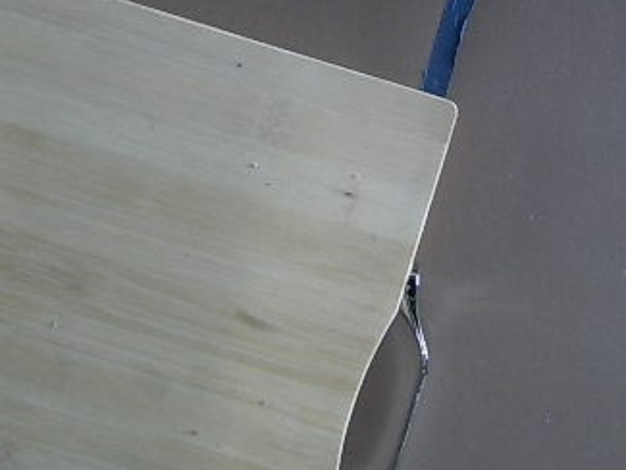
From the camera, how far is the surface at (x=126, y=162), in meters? About 0.332m
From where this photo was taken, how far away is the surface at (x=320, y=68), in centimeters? About 32.6cm
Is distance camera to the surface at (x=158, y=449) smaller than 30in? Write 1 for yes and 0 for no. 1
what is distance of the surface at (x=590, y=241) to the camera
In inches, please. About 13.3in
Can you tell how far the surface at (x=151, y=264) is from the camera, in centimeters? About 33.5cm
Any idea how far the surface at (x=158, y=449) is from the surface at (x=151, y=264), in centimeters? About 6.9cm
